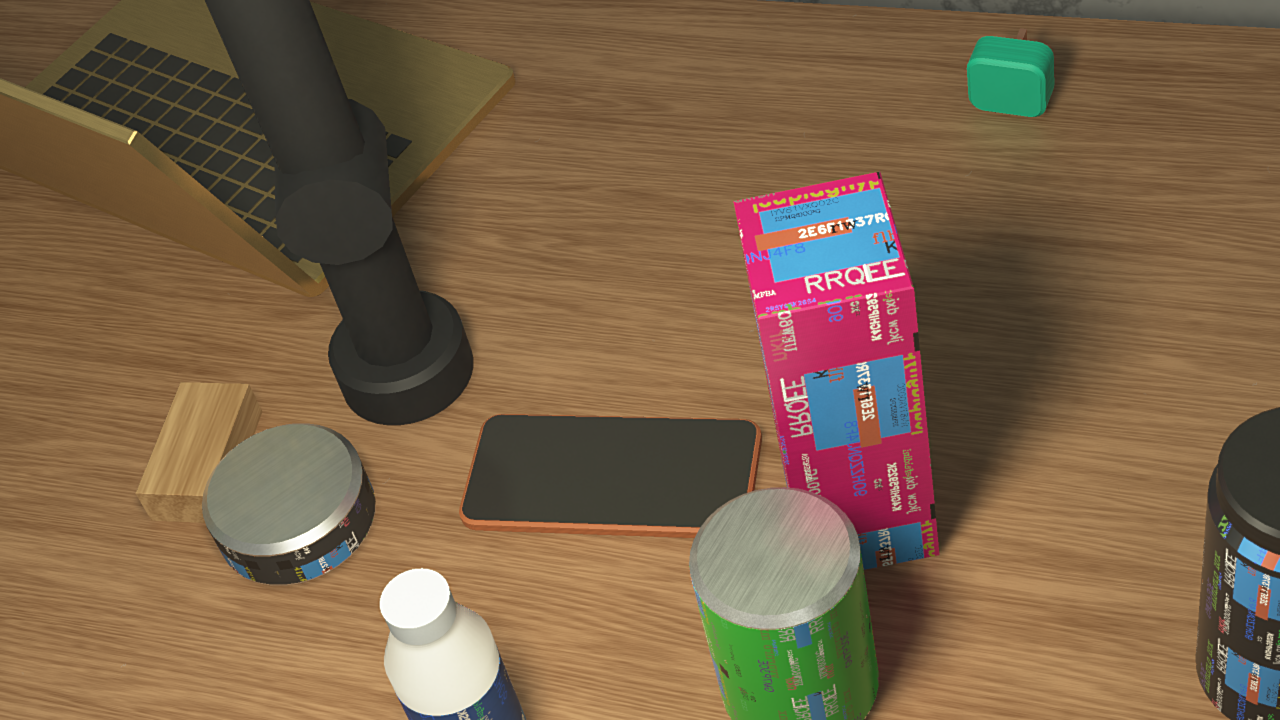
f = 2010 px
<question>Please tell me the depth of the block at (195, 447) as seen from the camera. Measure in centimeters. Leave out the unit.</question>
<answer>107.3</answer>
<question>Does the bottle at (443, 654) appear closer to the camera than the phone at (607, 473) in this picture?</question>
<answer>yes</answer>
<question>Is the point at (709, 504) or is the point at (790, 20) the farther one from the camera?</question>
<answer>point at (790, 20)</answer>
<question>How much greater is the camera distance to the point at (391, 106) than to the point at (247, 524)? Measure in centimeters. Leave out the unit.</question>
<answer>23.1</answer>
